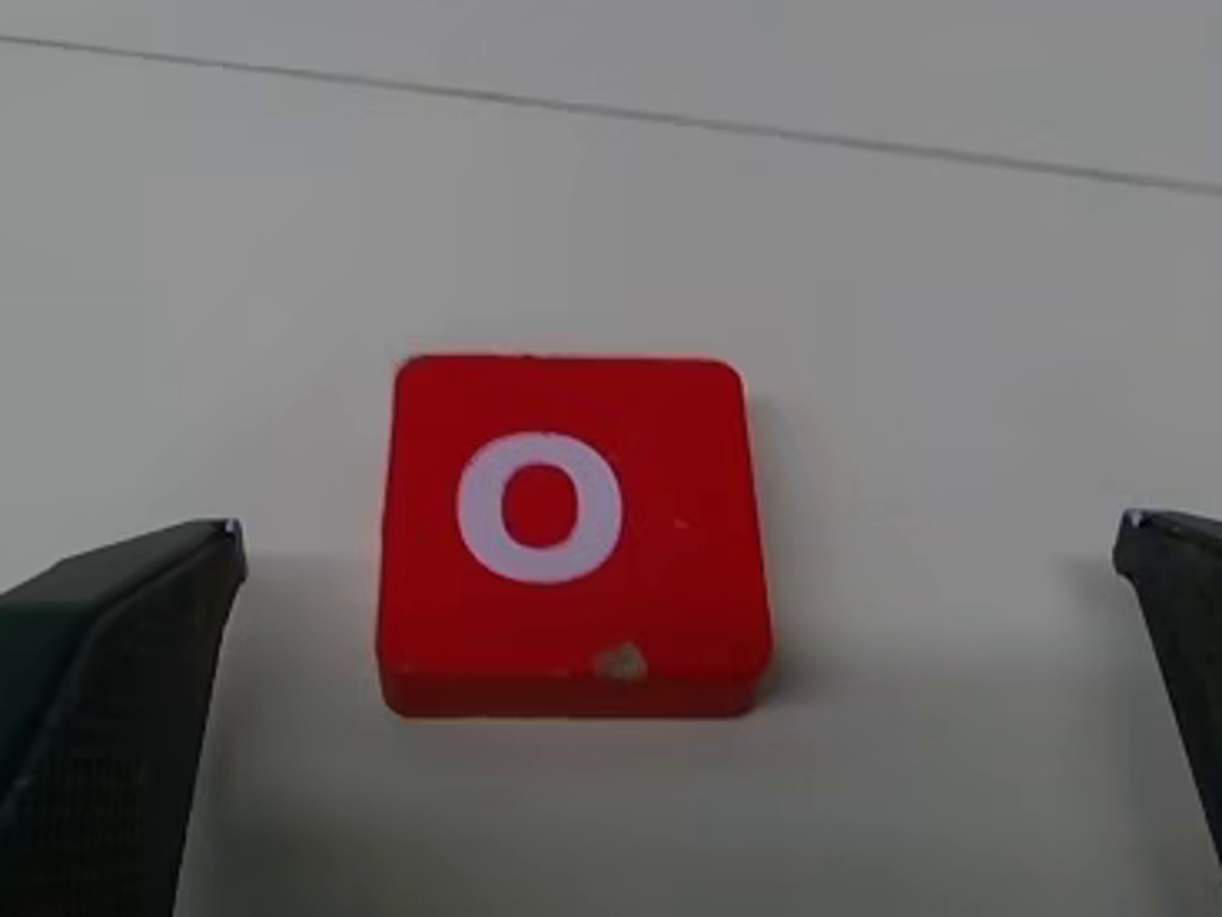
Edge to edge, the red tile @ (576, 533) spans 0.031 meters.
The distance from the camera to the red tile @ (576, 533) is 0.108 meters.
